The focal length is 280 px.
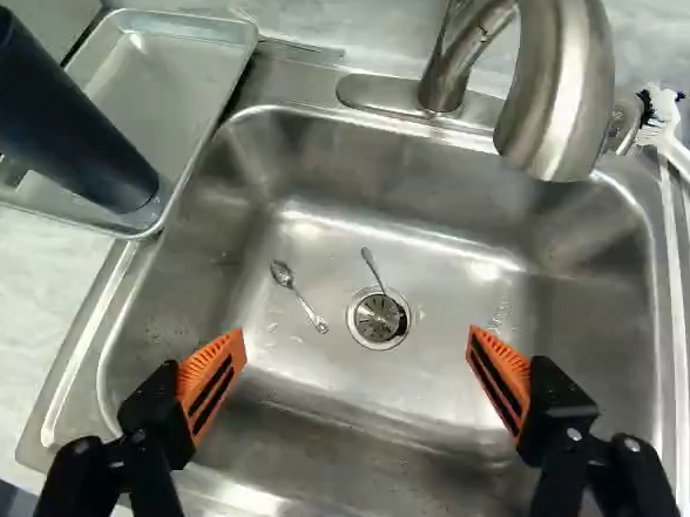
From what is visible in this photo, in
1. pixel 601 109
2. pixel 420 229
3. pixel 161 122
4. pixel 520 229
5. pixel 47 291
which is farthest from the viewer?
pixel 420 229

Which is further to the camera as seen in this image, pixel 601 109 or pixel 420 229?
pixel 420 229

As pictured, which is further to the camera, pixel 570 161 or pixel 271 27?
pixel 271 27

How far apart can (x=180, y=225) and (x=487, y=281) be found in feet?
1.586

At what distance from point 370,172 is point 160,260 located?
307mm

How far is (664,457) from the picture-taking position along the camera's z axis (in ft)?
0.751

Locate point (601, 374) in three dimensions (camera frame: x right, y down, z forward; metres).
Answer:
(0.287, 0.130, 0.296)

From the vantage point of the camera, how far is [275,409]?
0.424 metres

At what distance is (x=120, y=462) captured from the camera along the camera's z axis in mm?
100

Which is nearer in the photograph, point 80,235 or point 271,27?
point 80,235

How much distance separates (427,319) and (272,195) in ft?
1.151

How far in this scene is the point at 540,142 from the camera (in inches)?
5.30

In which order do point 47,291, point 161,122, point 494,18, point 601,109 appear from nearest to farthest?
point 601,109 → point 494,18 → point 47,291 → point 161,122

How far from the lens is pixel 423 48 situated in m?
0.381

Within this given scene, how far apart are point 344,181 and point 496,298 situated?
333 millimetres

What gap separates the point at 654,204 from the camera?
0.312 meters

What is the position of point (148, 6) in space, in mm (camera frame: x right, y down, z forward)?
(-287, -369, 421)

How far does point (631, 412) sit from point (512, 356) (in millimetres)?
247

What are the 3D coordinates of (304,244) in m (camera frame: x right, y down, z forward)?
(-0.075, -0.026, 0.528)

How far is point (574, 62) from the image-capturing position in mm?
123

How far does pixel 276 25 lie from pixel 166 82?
6.72 inches

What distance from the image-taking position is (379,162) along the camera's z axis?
1.367ft

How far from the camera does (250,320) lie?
48.9cm
